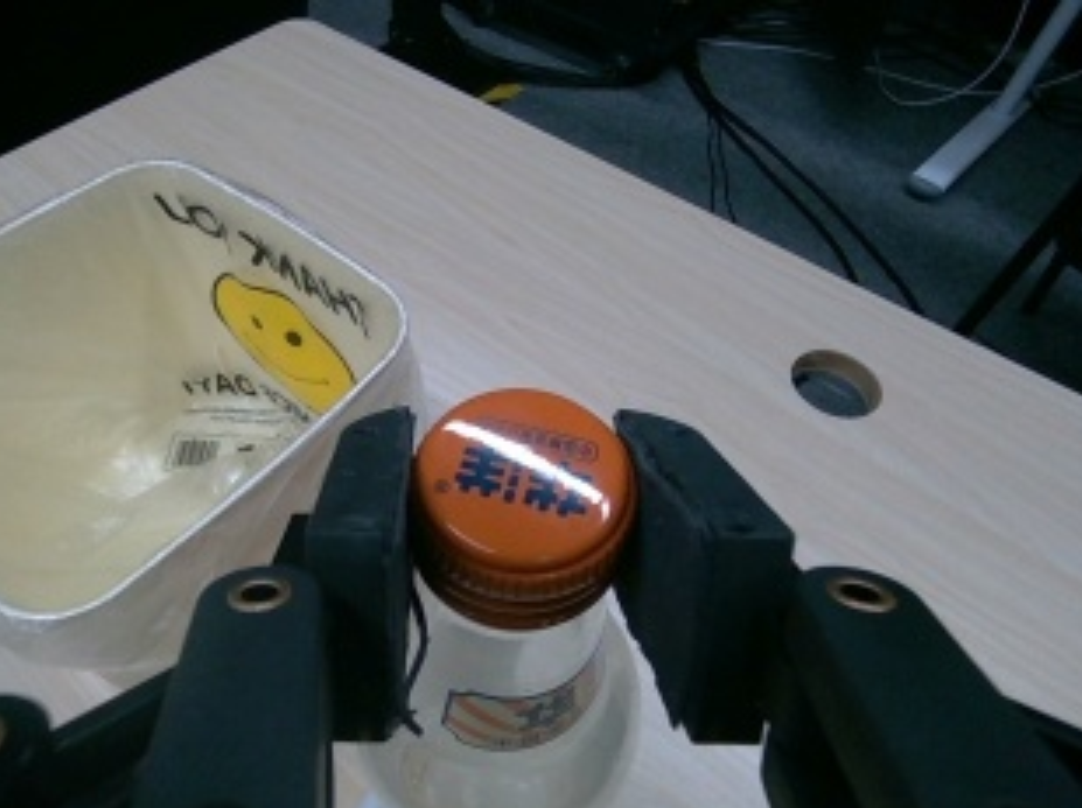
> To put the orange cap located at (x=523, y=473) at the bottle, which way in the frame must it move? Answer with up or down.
Down.
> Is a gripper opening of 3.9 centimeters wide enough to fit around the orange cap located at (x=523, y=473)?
Yes.
